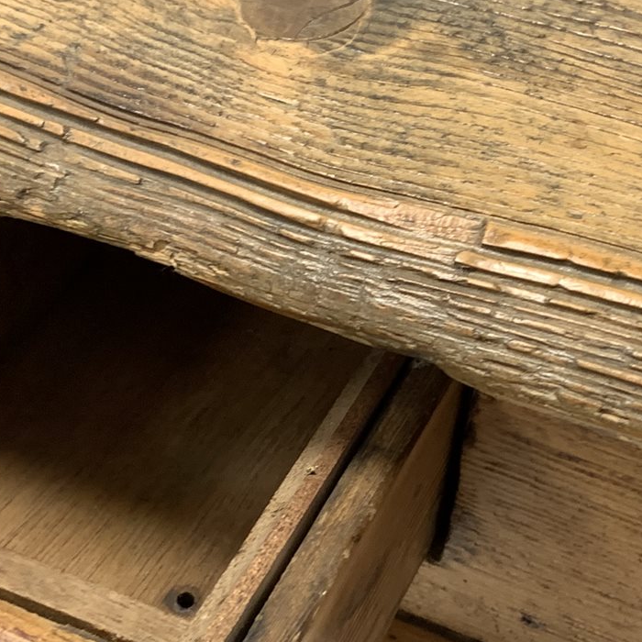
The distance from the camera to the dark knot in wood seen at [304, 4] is 26.8 inches.
